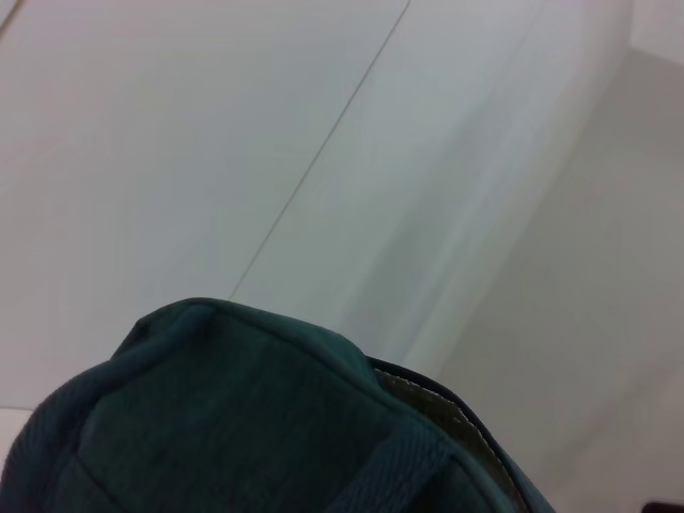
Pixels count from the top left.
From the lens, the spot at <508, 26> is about 91.1cm away.
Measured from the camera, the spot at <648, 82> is 155.1cm away.
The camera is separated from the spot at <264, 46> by 55.7cm.
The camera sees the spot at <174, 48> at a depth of 48.5cm.
